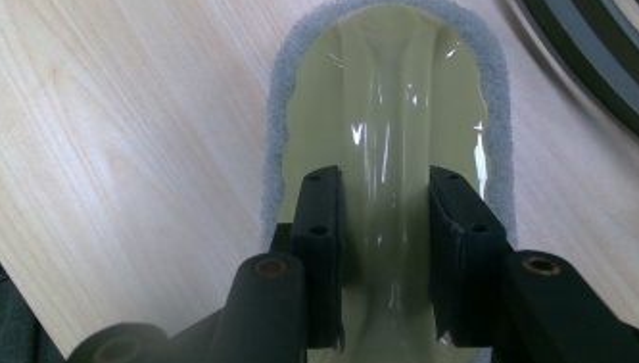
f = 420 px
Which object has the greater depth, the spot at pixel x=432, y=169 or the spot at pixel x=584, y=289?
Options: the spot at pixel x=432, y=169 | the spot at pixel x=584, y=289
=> the spot at pixel x=432, y=169
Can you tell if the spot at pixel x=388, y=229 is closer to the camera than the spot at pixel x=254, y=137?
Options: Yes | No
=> Yes
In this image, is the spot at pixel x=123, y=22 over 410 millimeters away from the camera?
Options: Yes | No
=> No
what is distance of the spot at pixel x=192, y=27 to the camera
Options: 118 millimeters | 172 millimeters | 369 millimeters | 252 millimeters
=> 172 millimeters
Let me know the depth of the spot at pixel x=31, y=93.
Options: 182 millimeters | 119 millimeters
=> 182 millimeters
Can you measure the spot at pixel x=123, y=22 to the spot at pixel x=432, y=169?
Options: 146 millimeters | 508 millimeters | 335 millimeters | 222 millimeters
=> 146 millimeters
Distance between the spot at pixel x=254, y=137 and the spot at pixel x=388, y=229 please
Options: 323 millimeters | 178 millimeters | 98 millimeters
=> 98 millimeters
